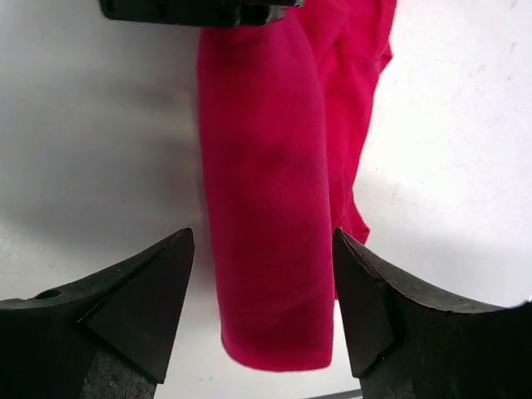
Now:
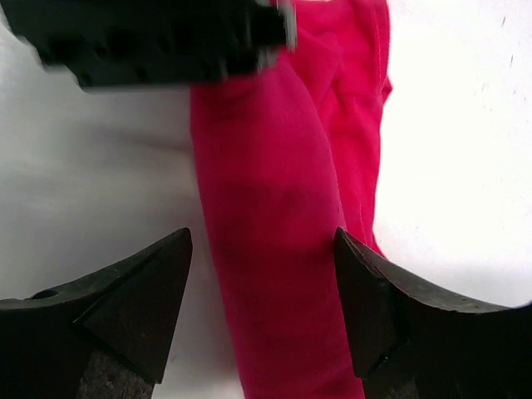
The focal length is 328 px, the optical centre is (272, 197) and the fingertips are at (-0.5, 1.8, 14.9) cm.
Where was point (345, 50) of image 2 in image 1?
[352, 10]
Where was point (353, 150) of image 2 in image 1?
[345, 112]
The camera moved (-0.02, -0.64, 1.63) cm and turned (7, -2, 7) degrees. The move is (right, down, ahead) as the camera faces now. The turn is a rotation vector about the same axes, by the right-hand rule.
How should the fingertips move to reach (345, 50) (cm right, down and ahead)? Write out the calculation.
Same point in image 1: (352, 10)
Lens distortion: small
Without the rotation = (352, 10) rotated by (-7, 2, -7) degrees = (339, 50)
Disparity in x = 339 - 345 = -6 px, too small to triangulate
Estimated depth ~ 19.9 cm
Right of the camera = (x - centre x) * depth / focal length = (345 - 272) * 19.9 / 328 = 4.4 cm
Down from the camera = (y - centre y) * depth / focal length = (50 - 197) * 19.9 / 328 = -8.9 cm
Offset = (right, down, depth) - fingertips = (4.4, -8.9, 19.9) - (-0.5, 1.8, 14.9) = (4.9, -10.7, 5.0) cm
Between the fingers? no
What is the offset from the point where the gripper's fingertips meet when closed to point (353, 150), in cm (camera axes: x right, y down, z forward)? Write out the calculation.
Same point in image 1: (345, 112)
Lens distortion: small
Without the rotation = (345, 112) rotated by (-7, 2, -7) degrees = (347, 144)
Disparity in x = 347 - 353 = -6 px, too small to triangulate
Estimated depth ~ 21.4 cm
Right of the camera = (x - centre x) * depth / focal length = (353 - 272) * 21.4 / 328 = 5.3 cm
Down from the camera = (y - centre y) * depth / focal length = (150 - 197) * 21.4 / 328 = -3.1 cm
Offset = (right, down, depth) - fingertips = (5.3, -3.1, 21.4) - (-0.5, 1.8, 14.9) = (5.8, -4.9, 6.5) cm
Between the fingers? no
